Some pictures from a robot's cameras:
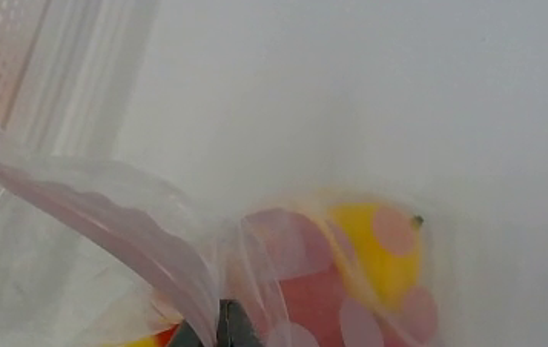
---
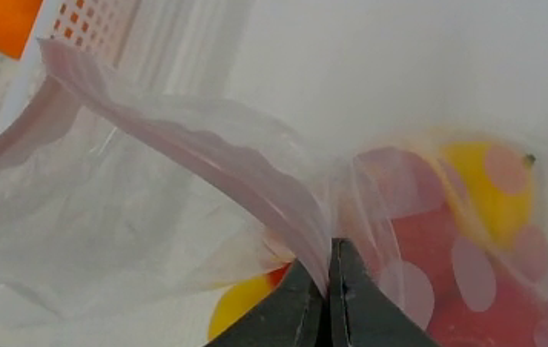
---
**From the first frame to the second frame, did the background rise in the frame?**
yes

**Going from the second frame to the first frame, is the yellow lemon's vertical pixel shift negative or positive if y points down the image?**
positive

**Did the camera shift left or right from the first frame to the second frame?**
left

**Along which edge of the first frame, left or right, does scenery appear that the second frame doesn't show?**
right

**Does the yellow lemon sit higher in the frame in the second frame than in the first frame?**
yes

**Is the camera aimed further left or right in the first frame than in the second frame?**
right

